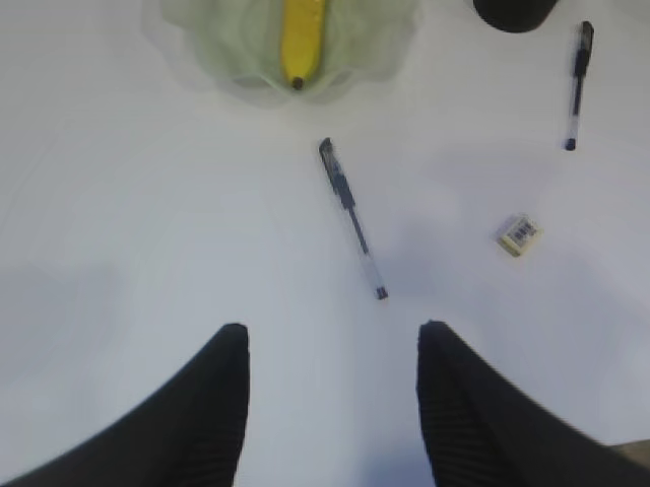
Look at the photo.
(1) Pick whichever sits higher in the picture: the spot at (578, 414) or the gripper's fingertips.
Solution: In the picture, the gripper's fingertips appear higher than the spot at (578, 414).
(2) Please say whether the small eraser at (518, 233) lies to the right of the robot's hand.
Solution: yes
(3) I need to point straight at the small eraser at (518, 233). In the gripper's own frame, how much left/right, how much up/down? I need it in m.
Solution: Go 0.158 metres to the right and 0.085 metres down.
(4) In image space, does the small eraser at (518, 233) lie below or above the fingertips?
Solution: The small eraser at (518, 233) appears above the fingertips in the photo.
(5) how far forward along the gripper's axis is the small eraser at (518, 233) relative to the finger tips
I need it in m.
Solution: Roughly 0.293 metres ahead of the tips.
